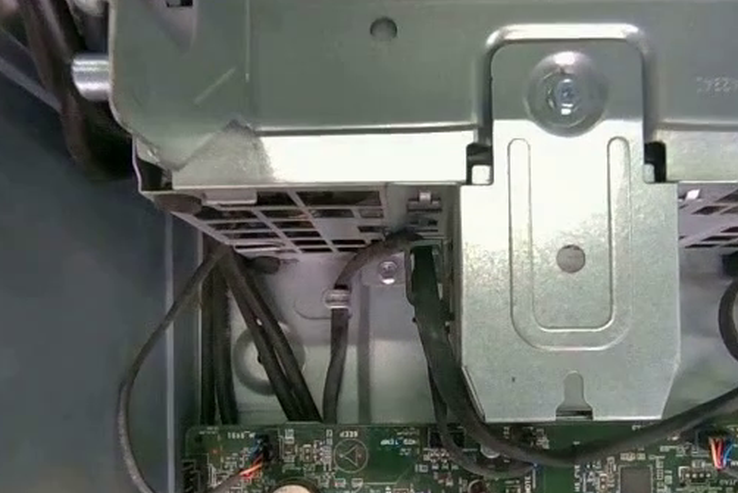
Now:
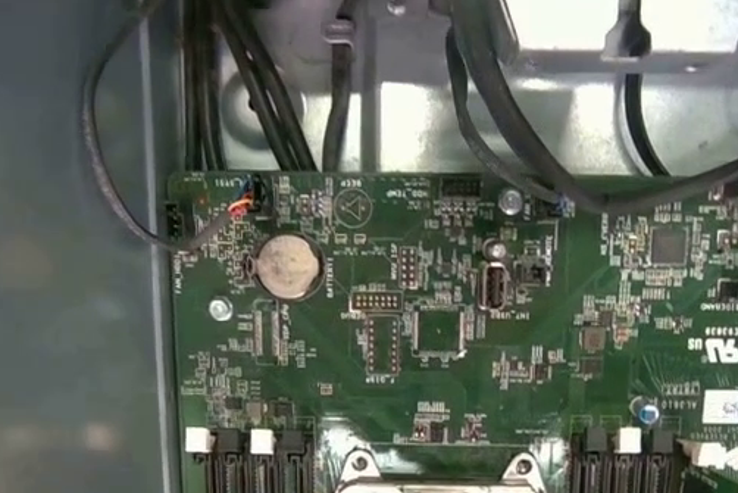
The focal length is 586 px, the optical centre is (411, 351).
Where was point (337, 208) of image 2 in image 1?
[336, 456]
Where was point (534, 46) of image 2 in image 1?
[498, 420]
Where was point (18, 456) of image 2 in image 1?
out of view
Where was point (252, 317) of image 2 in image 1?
out of view
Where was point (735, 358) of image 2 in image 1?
out of view
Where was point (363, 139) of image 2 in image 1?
[359, 385]
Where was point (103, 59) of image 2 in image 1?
[137, 365]
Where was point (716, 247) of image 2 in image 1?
[679, 482]
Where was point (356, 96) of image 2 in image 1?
[352, 347]
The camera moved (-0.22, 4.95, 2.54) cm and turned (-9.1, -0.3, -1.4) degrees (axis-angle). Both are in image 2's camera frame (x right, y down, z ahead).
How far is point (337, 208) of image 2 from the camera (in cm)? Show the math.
Match in image 1: (336, 456)
Lens distortion: small
With the camera's turn undone = (336, 456) rotated by (9.1, 0.3, 1.4) degrees = (339, 360)
Parallax in y = 360 − 208 = 152 px
Pixels from centre = 360 − 351 = 9 px
Depth = (focal length × move down − pixels from centre × move ahead) / parallax = (586 × 4.95 − 9 × 2.54) / 152 = (2900.7 − 22.86) / 152 = 2877.84 / 152 = 18.9 cm
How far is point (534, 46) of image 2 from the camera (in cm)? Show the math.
Match in image 1: (498, 420)
Lens distortion: small
With the camera's turn undone = (498, 420) rotated by (9.1, 0.3, 1.4) degrees = (500, 329)
Parallax in y = 329 − 46 = 283 px
Pixels from centre = 329 − 351 = -22 px
Depth = (focal length × move down − pixels from centre × move ahead) / parallax = (586 × 4.95 − (-22) × 2.54) / 283 = (2900.7 − (-55.88)) / 283 = 2956.58 / 283 = 10.4 cm
